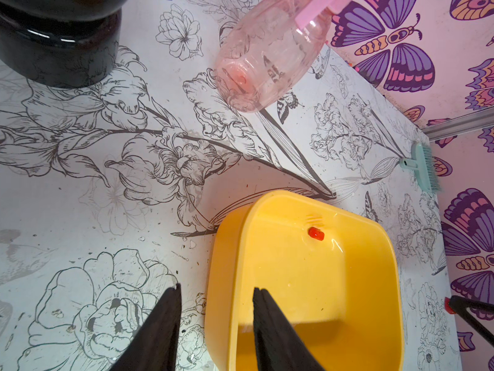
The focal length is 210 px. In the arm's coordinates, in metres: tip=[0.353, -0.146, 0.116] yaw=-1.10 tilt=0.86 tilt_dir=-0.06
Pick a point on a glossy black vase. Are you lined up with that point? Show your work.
Glossy black vase: pixel (62, 53)
Going straight down, the gripper lands at: (158, 270)
Error right in the picture ≈ -0.084 m
Error up in the picture ≈ 0.138 m
Picture right, in the arm's axes = (cos(yaw), sin(yaw)) = (cos(-1.10), sin(-1.10)) = (0.454, -0.891)
Picture up, in the arm's axes = (-sin(yaw), cos(yaw)) = (0.891, 0.454)
Move = error right × picture right + error up × picture up = -0.084 × (0.454, -0.891) + 0.138 × (0.891, 0.454) = (0.085, 0.137) m
New position = tip + move = (0.353, -0.146) + (0.085, 0.137) = (0.438, -0.009) m
Distance to move = √(0.085² + 0.137²) = 0.161 m
Lined up (within 0.02 m)? 0.161 ≥ 0.02, so no
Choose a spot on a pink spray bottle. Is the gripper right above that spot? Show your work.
Pink spray bottle: pixel (272, 47)
Going straight down, the gripper lands at: (158, 270)
Error right in the picture ≈ 0.066 m
Error up in the picture ≈ 0.181 m
Picture right, in the arm's axes = (cos(yaw), sin(yaw)) = (cos(-1.10), sin(-1.10)) = (0.454, -0.891)
Picture up, in the arm's axes = (-sin(yaw), cos(yaw)) = (0.891, 0.454)
Move = error right × picture right + error up × picture up = 0.066 × (0.454, -0.891) + 0.181 × (0.891, 0.454) = (0.191, 0.023) m
New position = tip + move = (0.353, -0.146) + (0.191, 0.023) = (0.544, -0.123) m
Distance to move = √(0.191² + 0.023²) = 0.192 m
Lined up (within 0.02 m)? 0.192 ≥ 0.02, so no
